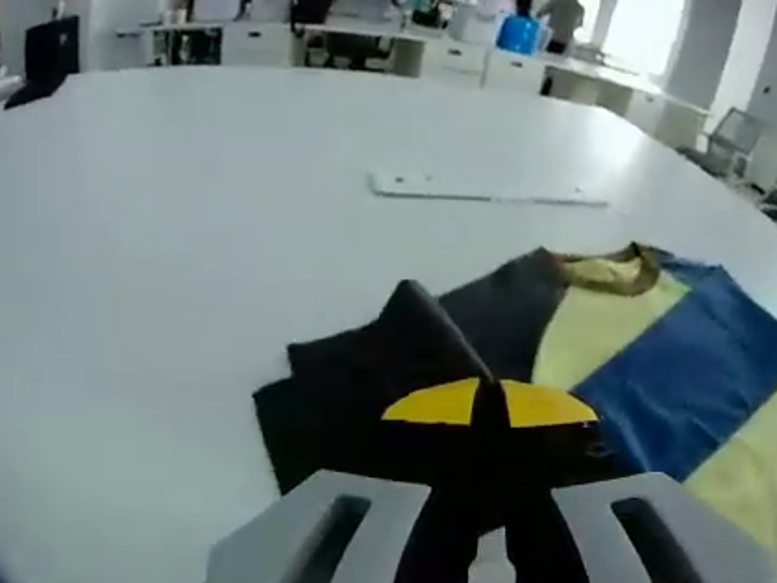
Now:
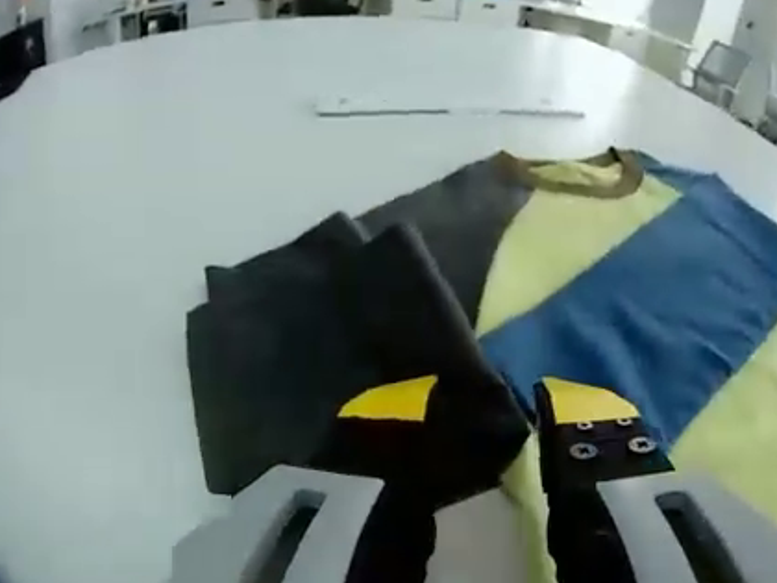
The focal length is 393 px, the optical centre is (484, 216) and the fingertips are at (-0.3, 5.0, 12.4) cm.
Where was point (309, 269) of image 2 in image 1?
[387, 351]
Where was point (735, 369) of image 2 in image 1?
[720, 443]
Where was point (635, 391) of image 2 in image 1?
[641, 458]
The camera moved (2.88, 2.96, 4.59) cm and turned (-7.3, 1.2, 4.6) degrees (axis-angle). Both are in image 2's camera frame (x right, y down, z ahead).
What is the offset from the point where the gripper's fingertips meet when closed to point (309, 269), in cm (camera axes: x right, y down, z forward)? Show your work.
Match in image 1: (387, 351)
Lens distortion: too large to triangulate
Depth ≈ 17.0 cm
Right of the camera ≈ -8.2 cm
Down from the camera ≈ 2.5 cm
Offset = (right, down, depth) - fingertips = (-8.2, 2.5, 17.0) - (-0.3, 5.0, 12.4) = (-7.9, -2.5, 4.6) cm
Between the fingers? no
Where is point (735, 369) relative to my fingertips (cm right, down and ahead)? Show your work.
Match in image 1: (720, 443)
Lens distortion: too large to triangulate
Depth ≈ 16.0 cm
Right of the camera ≈ 12.8 cm
Down from the camera ≈ 7.8 cm
Offset = (right, down, depth) - fingertips = (12.8, 7.8, 16.0) - (-0.3, 5.0, 12.4) = (13.1, 2.8, 3.6) cm
Between the fingers? no
